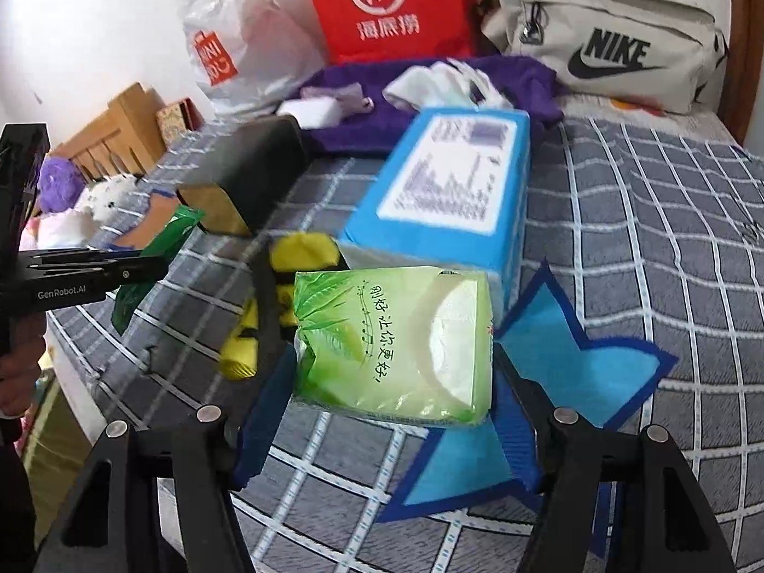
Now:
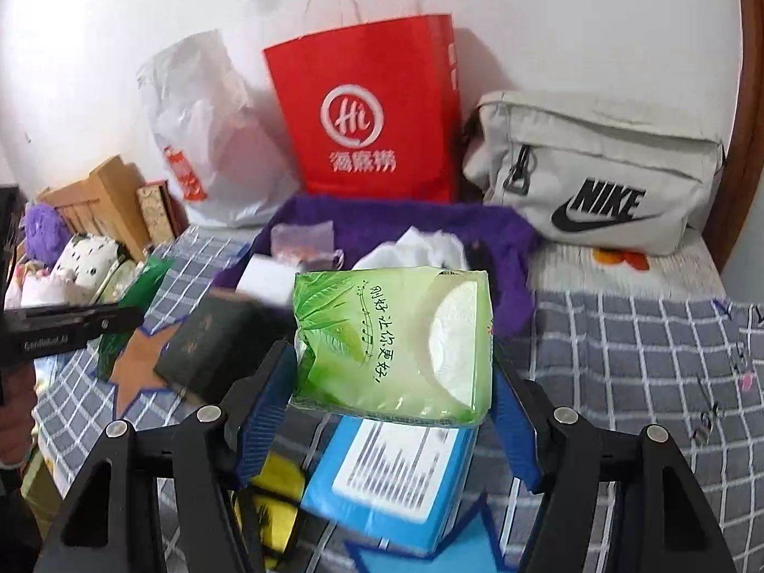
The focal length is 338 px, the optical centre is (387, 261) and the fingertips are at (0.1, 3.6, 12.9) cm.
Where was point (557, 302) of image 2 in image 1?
[582, 122]
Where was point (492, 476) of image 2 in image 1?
[552, 247]
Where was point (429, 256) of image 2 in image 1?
[458, 78]
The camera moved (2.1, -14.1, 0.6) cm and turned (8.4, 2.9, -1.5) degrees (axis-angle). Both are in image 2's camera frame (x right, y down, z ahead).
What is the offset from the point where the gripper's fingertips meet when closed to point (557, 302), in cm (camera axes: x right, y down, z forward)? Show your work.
Same point in image 1: (582, 122)
Lens distortion: too large to triangulate
Estimated depth ≈ 32.1 cm
Right of the camera ≈ 17.8 cm
Down from the camera ≈ 4.3 cm
From the fingertips = (right, down, depth) - fingertips = (17.8, 4.3, 32.1) - (0.1, 3.6, 12.9) = (17.7, 0.7, 19.2) cm
If I closed now, would that point be between the fingertips? no
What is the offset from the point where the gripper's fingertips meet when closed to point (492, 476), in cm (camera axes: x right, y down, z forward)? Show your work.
Same point in image 1: (552, 247)
Lens distortion: too large to triangulate
Estimated depth ≈ 21.1 cm
Right of the camera ≈ 8.0 cm
Down from the camera ≈ 16.5 cm
From the fingertips = (right, down, depth) - fingertips = (8.0, 16.5, 21.1) - (0.1, 3.6, 12.9) = (7.9, 12.9, 8.2) cm
If I closed now, would that point be between the fingertips? no
